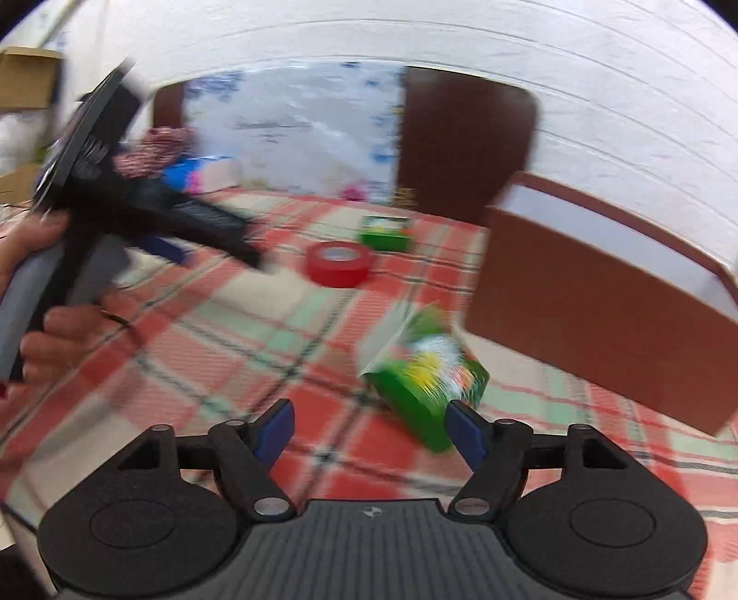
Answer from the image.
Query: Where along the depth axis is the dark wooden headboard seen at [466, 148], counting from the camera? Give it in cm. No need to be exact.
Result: 45 centimetres
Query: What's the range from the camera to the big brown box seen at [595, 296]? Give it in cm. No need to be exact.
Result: 19 centimetres
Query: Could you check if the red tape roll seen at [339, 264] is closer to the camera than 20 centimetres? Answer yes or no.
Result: no
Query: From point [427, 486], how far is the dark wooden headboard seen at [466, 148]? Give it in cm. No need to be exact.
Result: 46 centimetres
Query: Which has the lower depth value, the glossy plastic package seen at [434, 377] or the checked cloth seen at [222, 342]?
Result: the glossy plastic package
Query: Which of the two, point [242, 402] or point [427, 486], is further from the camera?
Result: point [242, 402]
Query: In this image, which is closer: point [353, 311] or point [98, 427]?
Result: point [98, 427]
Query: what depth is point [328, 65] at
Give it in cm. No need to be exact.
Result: 44 centimetres
